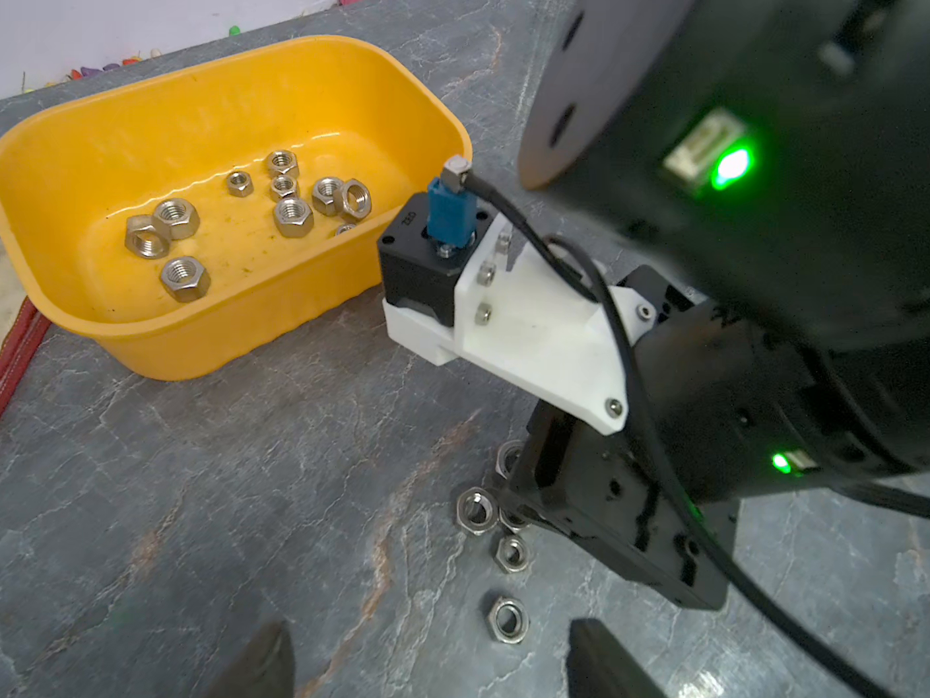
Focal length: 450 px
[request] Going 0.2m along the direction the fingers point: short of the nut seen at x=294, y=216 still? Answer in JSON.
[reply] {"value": true}
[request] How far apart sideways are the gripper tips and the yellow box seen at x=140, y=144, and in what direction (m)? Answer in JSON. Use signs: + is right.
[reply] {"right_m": -0.181}
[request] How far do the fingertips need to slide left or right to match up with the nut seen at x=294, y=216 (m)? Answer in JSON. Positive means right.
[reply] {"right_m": -0.092}
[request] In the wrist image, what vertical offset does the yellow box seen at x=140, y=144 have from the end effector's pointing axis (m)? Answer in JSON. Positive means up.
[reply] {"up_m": 0.091}
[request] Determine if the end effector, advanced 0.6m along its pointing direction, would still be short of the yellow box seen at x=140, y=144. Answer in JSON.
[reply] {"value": false}
